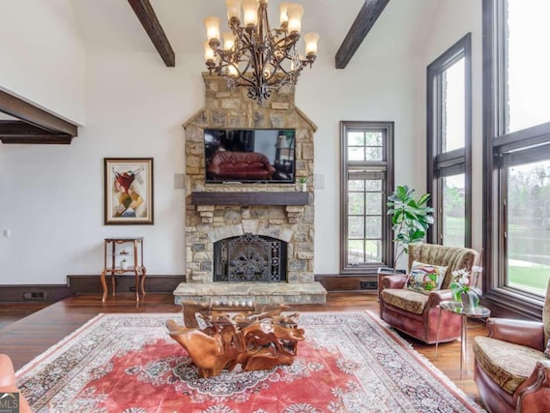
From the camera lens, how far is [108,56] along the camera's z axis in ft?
16.5

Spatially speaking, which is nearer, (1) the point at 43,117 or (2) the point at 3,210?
(1) the point at 43,117

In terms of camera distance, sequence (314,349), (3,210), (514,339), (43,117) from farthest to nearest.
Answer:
1. (3,210)
2. (43,117)
3. (314,349)
4. (514,339)

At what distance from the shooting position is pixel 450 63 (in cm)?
472

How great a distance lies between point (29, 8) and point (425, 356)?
5974mm

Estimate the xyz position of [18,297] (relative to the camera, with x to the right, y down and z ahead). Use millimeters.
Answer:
(-4212, 1493, 4895)

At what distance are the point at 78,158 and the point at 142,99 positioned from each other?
1.45 metres

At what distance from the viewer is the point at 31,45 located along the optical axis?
3.71 meters

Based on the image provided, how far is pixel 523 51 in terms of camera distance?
351cm

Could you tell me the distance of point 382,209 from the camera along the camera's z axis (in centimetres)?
536

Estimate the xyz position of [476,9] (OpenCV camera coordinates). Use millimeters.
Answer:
(2613, -2568, 4048)

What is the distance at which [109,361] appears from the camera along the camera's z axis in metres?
2.81

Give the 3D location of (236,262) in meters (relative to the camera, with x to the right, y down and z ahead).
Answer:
(-0.65, 0.93, 5.06)

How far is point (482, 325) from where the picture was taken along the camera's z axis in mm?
3865

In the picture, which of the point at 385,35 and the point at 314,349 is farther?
the point at 385,35

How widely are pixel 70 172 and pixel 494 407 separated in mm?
5983

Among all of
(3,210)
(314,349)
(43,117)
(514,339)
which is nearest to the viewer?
(514,339)

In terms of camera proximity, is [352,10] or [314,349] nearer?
[314,349]

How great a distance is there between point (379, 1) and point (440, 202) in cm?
305

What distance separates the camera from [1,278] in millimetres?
4880

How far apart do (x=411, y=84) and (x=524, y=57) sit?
1951 millimetres

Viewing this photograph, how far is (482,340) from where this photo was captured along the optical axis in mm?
2316

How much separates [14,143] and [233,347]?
509 centimetres
